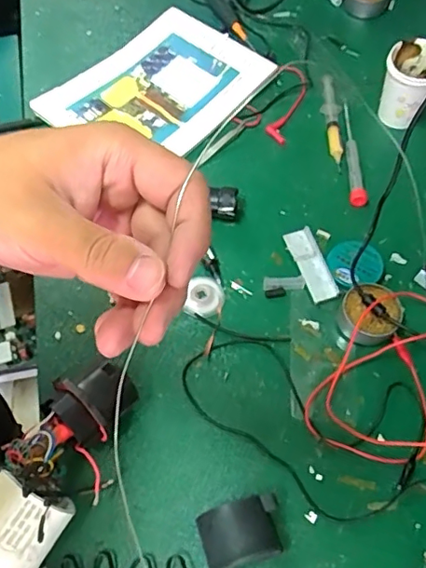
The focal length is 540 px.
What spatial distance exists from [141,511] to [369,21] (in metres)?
0.80

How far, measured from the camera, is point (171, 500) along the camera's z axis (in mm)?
529

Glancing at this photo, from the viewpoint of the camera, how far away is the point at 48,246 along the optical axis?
0.21 metres

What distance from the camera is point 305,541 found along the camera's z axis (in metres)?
0.51

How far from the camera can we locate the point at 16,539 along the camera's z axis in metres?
0.45

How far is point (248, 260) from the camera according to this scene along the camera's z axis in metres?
0.67

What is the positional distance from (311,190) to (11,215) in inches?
21.77

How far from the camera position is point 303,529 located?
0.52 metres

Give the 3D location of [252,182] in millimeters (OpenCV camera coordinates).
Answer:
(50, -131, 734)

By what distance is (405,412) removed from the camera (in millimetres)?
577

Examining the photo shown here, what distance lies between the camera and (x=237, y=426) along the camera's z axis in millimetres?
566

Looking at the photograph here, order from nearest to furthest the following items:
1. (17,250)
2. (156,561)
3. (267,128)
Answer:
(17,250) → (156,561) → (267,128)

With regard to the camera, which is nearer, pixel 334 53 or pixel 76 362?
pixel 76 362

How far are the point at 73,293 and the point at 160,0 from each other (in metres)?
0.59

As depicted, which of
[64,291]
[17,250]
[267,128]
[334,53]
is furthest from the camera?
[334,53]

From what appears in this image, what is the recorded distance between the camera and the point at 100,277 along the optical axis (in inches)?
8.37

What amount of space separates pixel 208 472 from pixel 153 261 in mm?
388

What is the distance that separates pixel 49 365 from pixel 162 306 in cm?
44.1

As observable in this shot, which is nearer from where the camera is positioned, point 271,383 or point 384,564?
point 384,564

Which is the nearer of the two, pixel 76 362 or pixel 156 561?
pixel 156 561

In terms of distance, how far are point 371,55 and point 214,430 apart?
61.0 cm

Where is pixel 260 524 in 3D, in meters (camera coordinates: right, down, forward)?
(0.041, 0.213, 0.467)

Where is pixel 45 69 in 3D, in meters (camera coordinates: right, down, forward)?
(-0.271, -0.340, 0.881)
